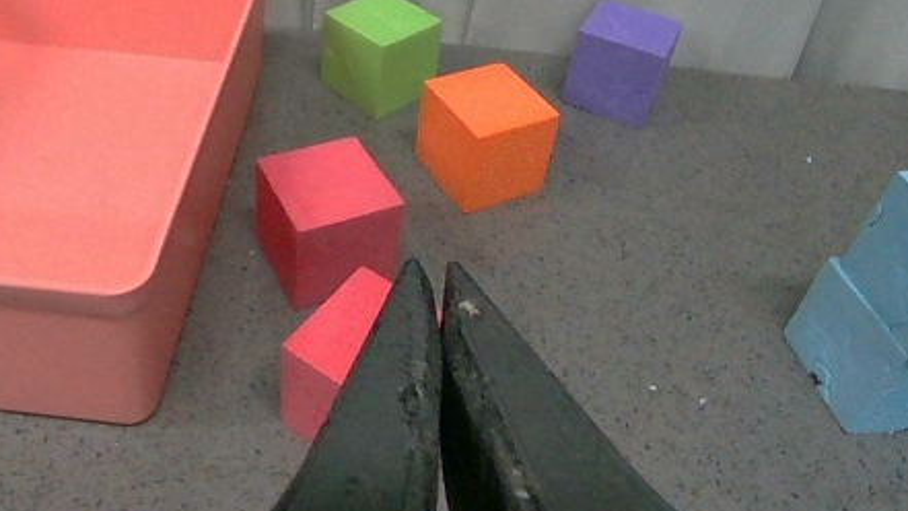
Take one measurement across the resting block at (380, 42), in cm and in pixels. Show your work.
Actual size ≈ 8.1 cm
Edges: (349, 100), (404, 1)
Apparent size = sqrt((404 - 349)^2 + (100 - 1)^2) = 113 px
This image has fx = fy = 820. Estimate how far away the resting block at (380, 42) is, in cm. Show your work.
Distance from the camera = focal length * actual size / apparent size = 820 * 8.1 / 113 = 58.8 cm
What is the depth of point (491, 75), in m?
0.522
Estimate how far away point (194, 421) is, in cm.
38.0
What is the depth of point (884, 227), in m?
0.371
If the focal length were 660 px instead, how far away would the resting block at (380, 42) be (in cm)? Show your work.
Distance from the camera = focal length * actual size / apparent size = 660 * 8.1 / 113 = 47.3 cm
